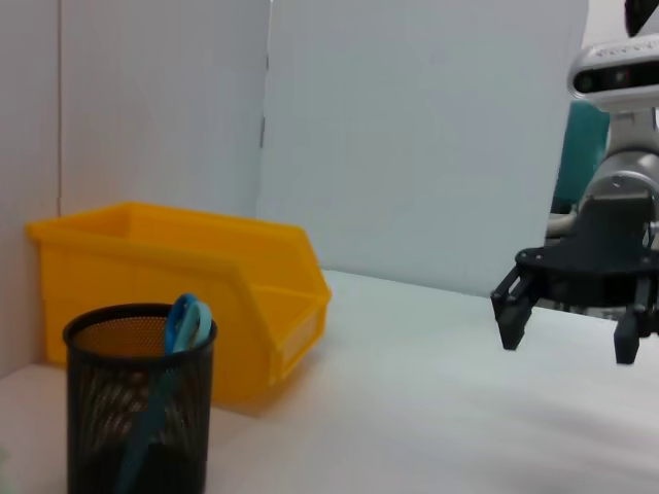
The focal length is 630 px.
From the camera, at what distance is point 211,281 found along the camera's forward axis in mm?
459

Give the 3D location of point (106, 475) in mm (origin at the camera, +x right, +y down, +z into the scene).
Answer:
(-115, 121, 338)

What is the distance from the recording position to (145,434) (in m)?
0.335

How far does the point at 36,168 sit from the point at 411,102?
48.5 centimetres

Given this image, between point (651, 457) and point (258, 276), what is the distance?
35.0 cm

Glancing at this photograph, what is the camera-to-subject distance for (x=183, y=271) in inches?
18.30

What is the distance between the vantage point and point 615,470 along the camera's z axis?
0.446 metres

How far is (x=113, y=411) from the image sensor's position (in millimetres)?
329

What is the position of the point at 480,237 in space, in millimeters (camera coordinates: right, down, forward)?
(209, -16, 831)

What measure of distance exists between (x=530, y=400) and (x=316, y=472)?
225 mm

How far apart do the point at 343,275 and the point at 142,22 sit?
16.75 inches

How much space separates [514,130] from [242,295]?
1.599 ft

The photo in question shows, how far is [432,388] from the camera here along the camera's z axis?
0.550 m

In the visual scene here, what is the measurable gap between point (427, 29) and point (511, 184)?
223 millimetres

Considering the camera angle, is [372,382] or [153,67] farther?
[153,67]

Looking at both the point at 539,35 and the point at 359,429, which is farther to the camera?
the point at 539,35

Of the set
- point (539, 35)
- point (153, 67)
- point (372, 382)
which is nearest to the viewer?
point (372, 382)

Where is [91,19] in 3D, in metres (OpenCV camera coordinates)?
(-0.194, -0.194, 0.532)

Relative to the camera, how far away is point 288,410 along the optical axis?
19.29 inches

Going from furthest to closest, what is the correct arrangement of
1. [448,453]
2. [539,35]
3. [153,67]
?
[539,35]
[153,67]
[448,453]

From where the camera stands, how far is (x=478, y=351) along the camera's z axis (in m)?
0.642

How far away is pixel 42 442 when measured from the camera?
0.423 metres

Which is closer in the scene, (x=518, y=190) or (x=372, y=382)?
(x=372, y=382)
